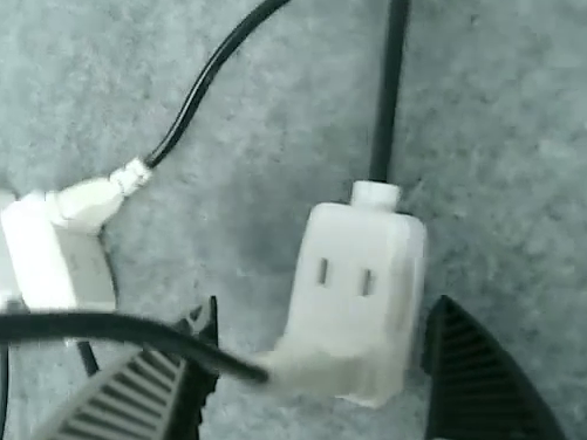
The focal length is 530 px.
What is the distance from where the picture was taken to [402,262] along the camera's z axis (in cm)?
13.4

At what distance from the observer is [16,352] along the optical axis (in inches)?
9.20

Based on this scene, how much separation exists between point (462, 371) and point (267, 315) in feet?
0.260

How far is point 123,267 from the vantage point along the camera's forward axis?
0.201 metres

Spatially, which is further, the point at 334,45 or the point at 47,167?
the point at 47,167

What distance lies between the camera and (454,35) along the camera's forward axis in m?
0.145

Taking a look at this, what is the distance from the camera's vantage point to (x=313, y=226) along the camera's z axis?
0.143 metres

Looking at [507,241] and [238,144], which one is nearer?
[507,241]

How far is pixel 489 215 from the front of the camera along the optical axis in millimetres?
139

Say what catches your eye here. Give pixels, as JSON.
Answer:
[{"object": "black cord", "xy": [53, 329]}]

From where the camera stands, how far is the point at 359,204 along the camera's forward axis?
0.142 m

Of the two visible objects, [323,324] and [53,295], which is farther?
[53,295]

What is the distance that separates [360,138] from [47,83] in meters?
0.154

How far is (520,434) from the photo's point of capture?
0.086 metres

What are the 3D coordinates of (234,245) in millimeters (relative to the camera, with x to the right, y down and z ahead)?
(-20, 9, 177)

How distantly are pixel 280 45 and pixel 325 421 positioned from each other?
4.69 inches

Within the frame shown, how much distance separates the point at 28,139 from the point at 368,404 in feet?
0.630

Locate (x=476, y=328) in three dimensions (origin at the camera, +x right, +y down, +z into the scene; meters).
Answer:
(0.038, 0.023, 0.113)
